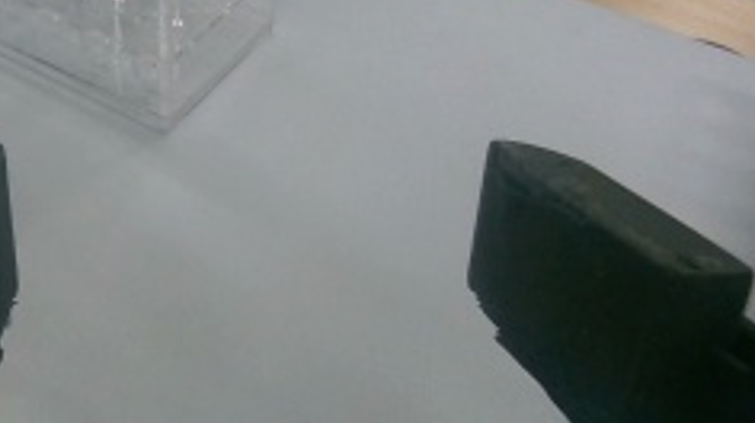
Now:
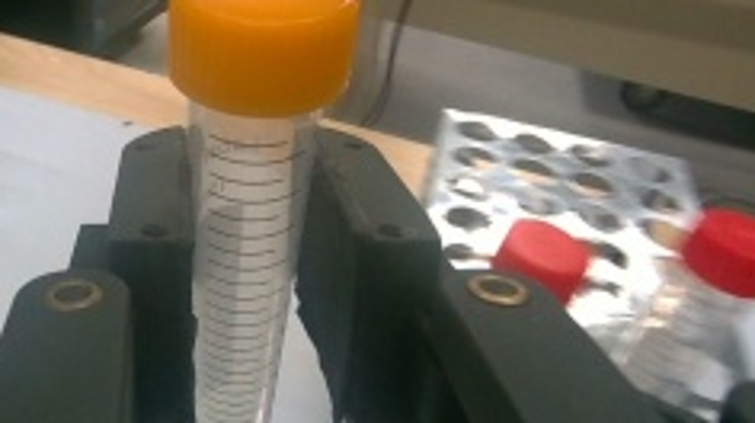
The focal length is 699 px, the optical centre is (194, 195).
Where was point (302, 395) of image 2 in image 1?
hidden
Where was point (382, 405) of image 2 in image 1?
on the gripper
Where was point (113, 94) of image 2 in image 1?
out of view
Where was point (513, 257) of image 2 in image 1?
out of view
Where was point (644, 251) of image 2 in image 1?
out of view
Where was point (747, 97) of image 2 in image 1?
out of view
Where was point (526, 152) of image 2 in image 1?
out of view
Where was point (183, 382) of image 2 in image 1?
on the gripper
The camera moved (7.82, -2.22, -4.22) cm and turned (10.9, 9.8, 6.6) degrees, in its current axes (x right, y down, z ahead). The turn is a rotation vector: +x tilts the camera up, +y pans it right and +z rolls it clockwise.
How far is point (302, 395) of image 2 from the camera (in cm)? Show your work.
Match in image 1: hidden, so can't triangulate
Depth ≈ 27.9 cm
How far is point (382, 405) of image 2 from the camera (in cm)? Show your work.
Match in image 1: it moves with the camera, so can't triangulate
Depth ≈ 8.3 cm
